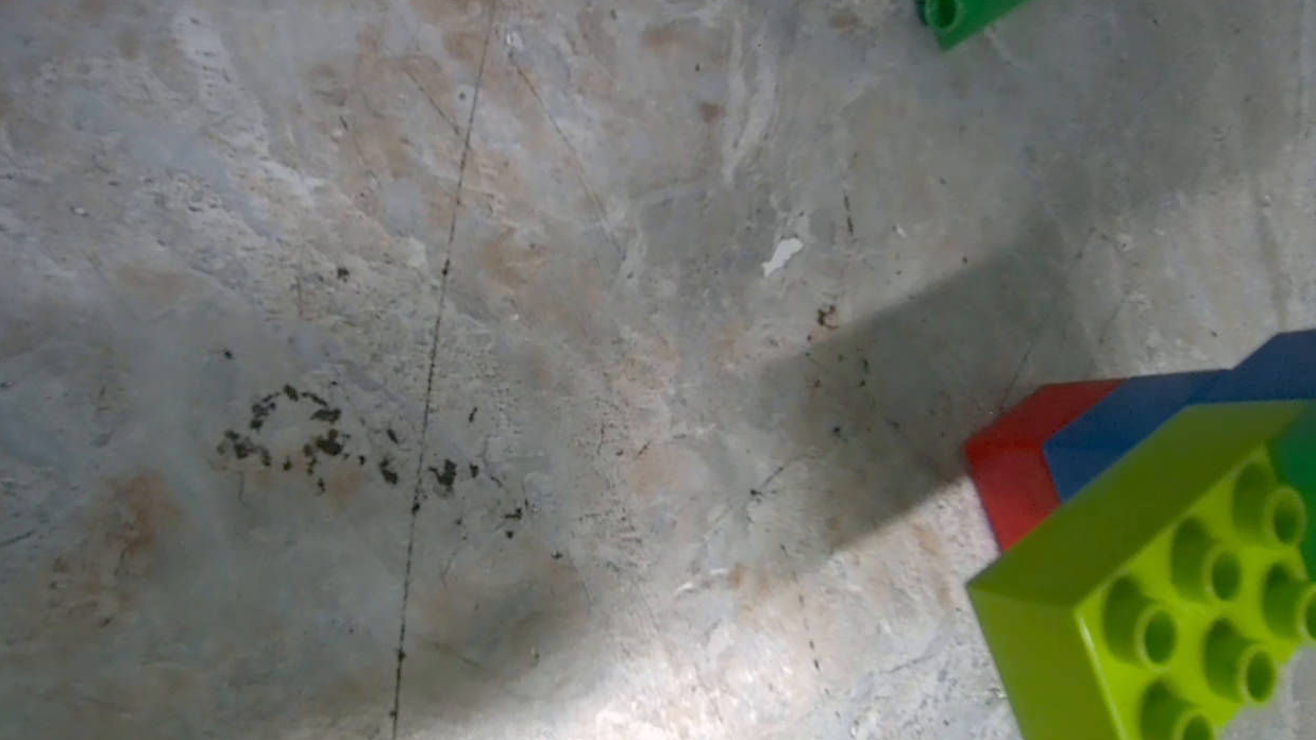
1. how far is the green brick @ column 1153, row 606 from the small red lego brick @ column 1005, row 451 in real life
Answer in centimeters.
6 centimeters.
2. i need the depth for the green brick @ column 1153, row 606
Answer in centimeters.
10 centimeters.
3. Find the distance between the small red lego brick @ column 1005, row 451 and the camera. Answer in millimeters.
158 millimeters.
